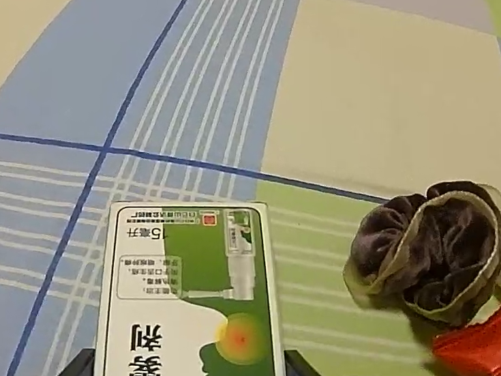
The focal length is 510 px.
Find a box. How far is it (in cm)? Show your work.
Pixel: (190, 342)
Opposite edges: (97, 350), (283, 350)
Apparent size = 283 - 97 = 186 px
Physical size ~ 5.2 cm
Depth = focal length * physical size / apparent size = 510 * 5.2 / 186 = 14.3 cm
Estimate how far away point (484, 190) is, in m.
0.173
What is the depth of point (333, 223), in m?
0.211
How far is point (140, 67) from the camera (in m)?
0.269
